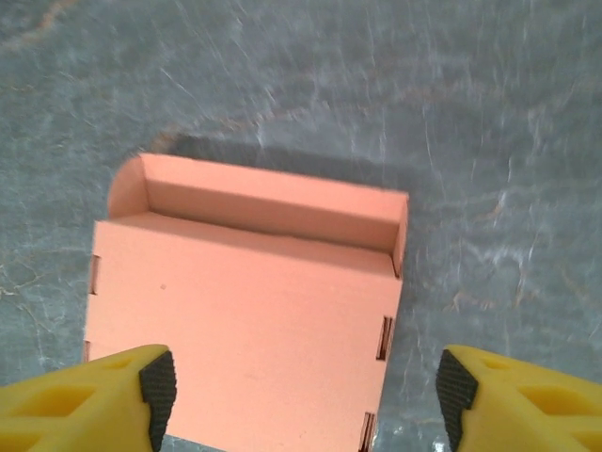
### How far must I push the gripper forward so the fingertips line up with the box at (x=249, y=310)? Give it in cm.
The box at (x=249, y=310): 6.6 centimetres.

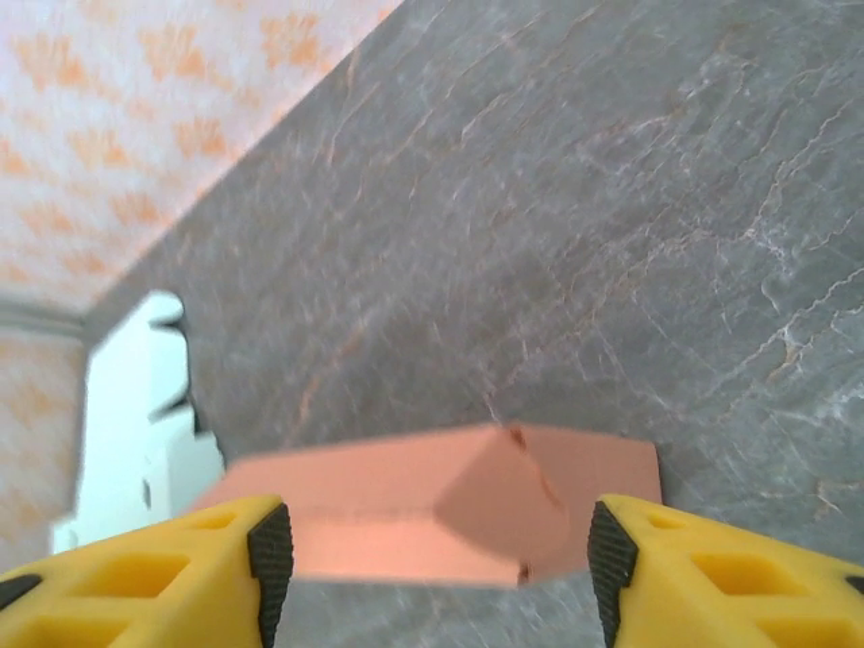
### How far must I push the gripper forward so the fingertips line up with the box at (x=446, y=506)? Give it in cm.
The box at (x=446, y=506): 2.5 centimetres.

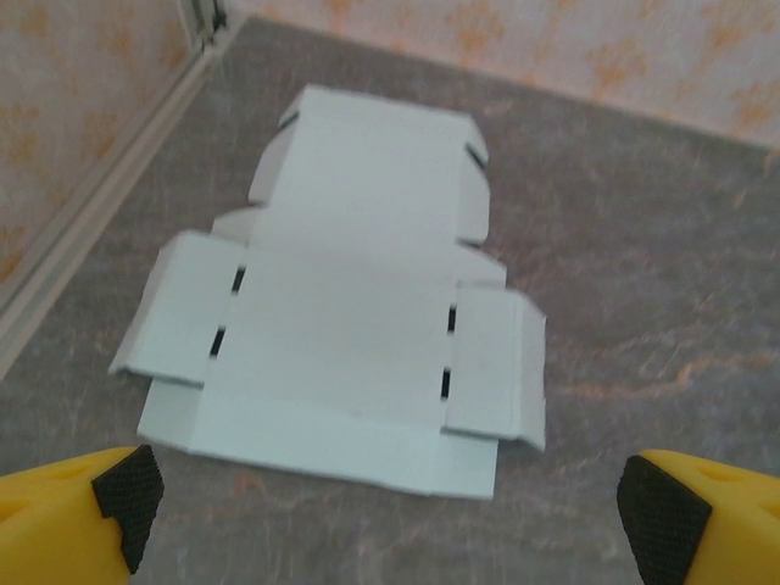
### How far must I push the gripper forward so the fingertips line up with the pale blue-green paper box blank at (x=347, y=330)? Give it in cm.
The pale blue-green paper box blank at (x=347, y=330): 20.0 centimetres.

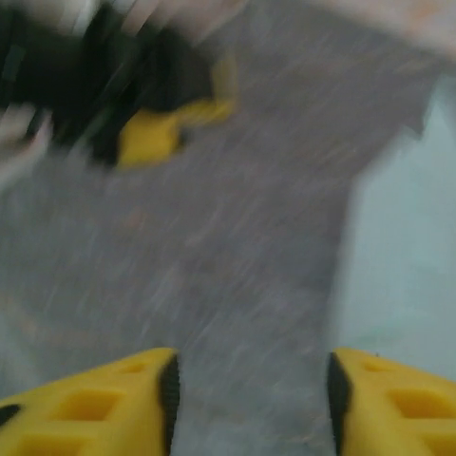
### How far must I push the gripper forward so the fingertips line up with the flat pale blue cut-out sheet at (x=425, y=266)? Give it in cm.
The flat pale blue cut-out sheet at (x=425, y=266): 22.9 centimetres.

